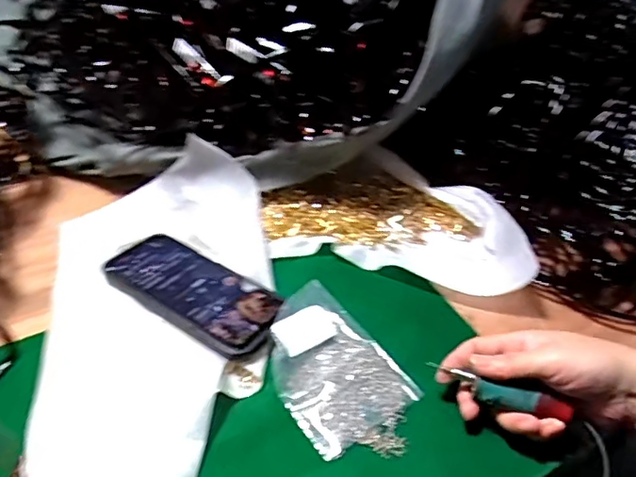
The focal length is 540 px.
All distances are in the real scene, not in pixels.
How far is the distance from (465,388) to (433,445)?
49 mm

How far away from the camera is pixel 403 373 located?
443mm

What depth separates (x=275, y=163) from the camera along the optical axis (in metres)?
0.544

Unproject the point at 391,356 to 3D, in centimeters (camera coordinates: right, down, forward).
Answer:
(6.0, 9.8, 45.3)

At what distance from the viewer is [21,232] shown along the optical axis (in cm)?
53.1

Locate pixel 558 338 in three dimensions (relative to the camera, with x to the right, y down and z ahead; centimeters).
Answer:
(17.2, 7.2, 39.8)

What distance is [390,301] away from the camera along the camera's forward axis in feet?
1.639

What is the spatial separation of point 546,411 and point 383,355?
4.92 inches

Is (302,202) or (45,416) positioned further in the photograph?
(302,202)

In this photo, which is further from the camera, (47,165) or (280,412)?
(47,165)

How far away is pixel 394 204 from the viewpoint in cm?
60.2

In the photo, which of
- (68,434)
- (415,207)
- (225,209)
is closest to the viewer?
(68,434)

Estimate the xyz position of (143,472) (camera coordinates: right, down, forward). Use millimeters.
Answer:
(-117, 157, 360)

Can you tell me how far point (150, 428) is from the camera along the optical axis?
384 millimetres

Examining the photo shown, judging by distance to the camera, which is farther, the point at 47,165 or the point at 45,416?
the point at 47,165

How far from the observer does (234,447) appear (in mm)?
387

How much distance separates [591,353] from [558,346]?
21mm

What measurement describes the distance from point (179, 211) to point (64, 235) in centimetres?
10.9

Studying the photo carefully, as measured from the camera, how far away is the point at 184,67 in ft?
1.646

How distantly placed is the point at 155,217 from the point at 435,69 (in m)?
0.319

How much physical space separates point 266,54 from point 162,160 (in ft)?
0.512

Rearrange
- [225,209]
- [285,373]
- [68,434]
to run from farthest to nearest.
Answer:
[225,209]
[285,373]
[68,434]

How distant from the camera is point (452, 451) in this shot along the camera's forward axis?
0.402 metres
